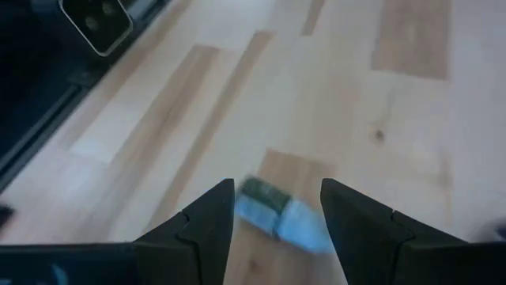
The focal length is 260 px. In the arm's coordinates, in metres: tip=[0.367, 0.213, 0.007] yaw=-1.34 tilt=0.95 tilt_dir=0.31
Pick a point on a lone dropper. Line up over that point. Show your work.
Lone dropper: at (278, 214)
Going straight down, the gripper lands at: (278, 190)
Gap right in the picture ≈ -0.001 m
Gap up in the picture ≈ -0.010 m
Picture right, in the arm's axes = (cos(yaw), sin(yaw)) = (cos(-1.34), sin(-1.34)) = (0.229, -0.973)
Picture up, in the arm's axes = (-sin(yaw), cos(yaw)) = (0.973, 0.229)
Move = gap right × picture right + gap up × picture up = -0.001 × (0.229, -0.973) + (-0.010) × (0.973, 0.229) = (-0.010, -0.001) m
Goal = tip + move = (0.367, 0.213) + (-0.010, -0.001) = (0.357, 0.212) m
Length of the move = √((-0.010)² + (-0.001)²) = 0.010 m
Lined up to begin with (within 0.02 m)? 0.010 < 0.02, so yes
